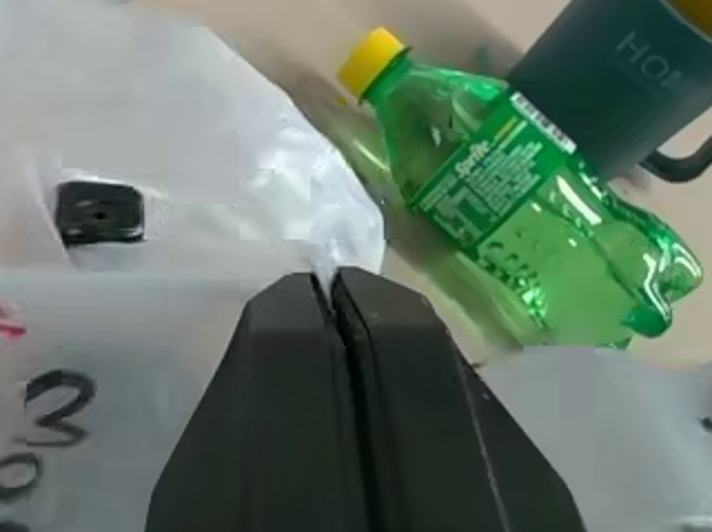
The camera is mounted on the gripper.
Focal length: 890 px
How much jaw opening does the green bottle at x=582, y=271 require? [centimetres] ~5.4cm
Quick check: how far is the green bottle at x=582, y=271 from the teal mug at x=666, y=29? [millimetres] ~99mm
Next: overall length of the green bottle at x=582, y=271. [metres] ~0.149m
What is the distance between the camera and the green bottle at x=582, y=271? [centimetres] ~31.6cm
